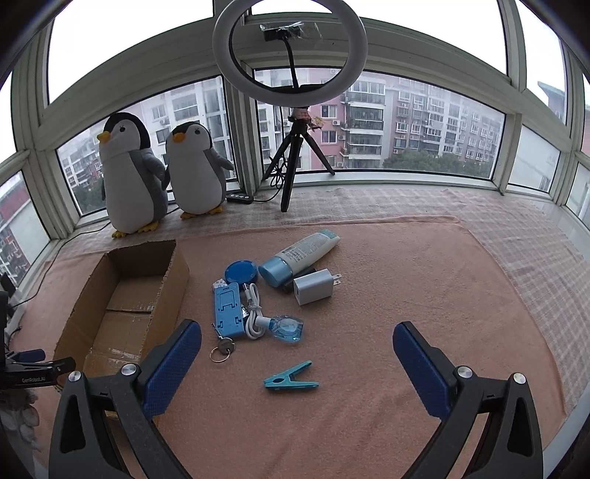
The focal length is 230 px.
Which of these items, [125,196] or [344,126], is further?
[344,126]

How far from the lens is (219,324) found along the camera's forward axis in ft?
0.867

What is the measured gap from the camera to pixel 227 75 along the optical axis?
0.301 metres

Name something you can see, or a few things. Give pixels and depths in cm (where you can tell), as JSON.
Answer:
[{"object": "blue phone stand", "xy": [227, 311], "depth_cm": 27.4}, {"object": "white cable", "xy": [254, 313]}, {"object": "clear blue bottle", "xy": [287, 327]}, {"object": "teal clothespin", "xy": [291, 380], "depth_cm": 21.1}, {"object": "white charger", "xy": [315, 290], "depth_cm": 28.2}, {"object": "cardboard box", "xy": [173, 272], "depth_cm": 28.1}]

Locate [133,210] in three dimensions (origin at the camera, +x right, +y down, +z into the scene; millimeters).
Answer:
(-376, -105, 422)

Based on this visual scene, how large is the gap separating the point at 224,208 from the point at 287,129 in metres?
0.246

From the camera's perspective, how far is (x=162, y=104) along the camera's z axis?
0.396 metres

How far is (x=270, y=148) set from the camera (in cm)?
52.2

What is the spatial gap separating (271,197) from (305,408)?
0.420 m

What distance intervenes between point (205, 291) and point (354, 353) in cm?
22.3

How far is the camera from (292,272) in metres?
0.312

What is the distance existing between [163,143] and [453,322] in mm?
711

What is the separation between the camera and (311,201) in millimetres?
506

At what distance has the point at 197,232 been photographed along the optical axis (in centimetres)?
43.7

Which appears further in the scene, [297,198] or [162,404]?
[297,198]

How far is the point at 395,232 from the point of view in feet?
1.320

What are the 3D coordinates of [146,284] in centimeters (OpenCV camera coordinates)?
(-25.0, 4.7, 32.1)

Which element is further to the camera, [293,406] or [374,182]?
[374,182]
